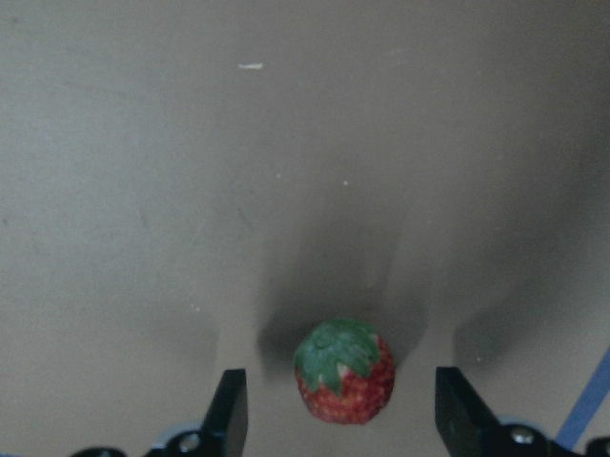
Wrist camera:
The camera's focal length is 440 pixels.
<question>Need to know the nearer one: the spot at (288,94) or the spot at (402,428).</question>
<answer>spot at (288,94)</answer>
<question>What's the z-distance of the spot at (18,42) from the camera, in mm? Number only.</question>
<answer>120</answer>
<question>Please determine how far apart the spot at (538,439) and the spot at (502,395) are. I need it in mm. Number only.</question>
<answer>65</answer>
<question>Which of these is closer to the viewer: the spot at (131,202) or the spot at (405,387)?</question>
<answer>spot at (131,202)</answer>
